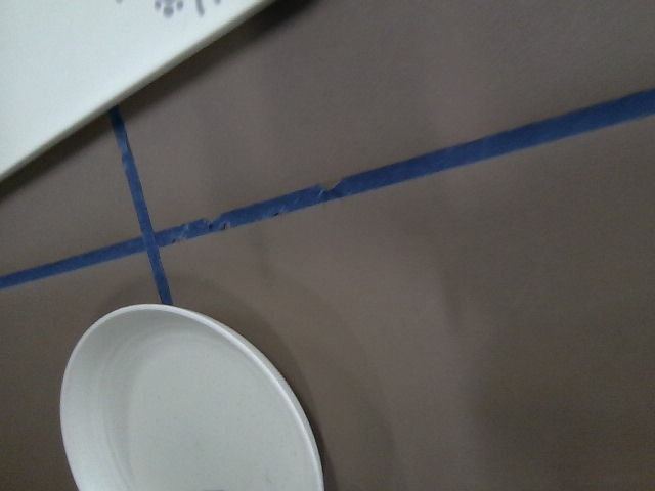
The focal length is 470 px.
Determine whether point 605,451 or point 30,229 is closer to the camera. -> Point 605,451
I want to know how far point 338,47 is from the camera. In meters, please. -> 0.234 m
Quick one: depth of point 597,396 (meters)? -> 0.212 m
Along the viewing direction, how far away is point 397,29 (meters)? -> 0.221 m
Compute the norm of the vector from point 397,29 to point 605,451. In meters, please. -> 0.216 m
